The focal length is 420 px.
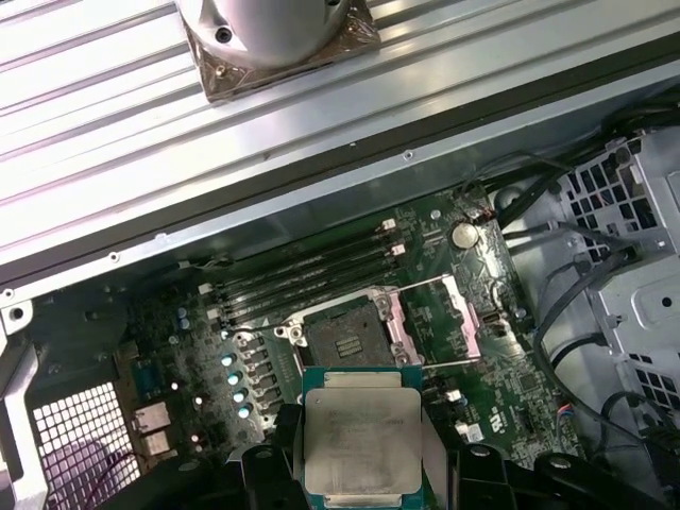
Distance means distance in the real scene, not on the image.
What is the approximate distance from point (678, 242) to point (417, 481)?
219 millimetres

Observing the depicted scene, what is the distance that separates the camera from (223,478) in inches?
4.17

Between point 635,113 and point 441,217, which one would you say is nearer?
point 635,113

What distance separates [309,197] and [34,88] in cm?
33.4

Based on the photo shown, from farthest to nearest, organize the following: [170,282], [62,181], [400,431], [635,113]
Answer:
[62,181] → [170,282] → [635,113] → [400,431]

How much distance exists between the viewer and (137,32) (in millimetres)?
374

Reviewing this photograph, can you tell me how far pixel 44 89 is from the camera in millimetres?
367

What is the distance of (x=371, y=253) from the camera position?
0.33 meters

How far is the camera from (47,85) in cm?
36.7

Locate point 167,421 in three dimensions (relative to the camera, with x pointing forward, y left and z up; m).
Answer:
(0.297, 0.121, -0.115)

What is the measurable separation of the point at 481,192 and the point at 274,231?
0.17 m

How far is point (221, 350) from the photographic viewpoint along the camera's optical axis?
32.9 cm

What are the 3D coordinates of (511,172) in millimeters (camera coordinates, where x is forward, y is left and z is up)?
(349, -145, 72)

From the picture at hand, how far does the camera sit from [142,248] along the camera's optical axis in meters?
0.19

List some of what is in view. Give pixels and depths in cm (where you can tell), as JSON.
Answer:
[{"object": "thin wire lever", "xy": [453, 364]}, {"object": "cpu cover", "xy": [437, 323], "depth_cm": 32.8}]

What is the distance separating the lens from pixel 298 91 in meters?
0.37

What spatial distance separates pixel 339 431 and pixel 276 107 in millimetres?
294

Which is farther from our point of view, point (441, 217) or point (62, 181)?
point (62, 181)
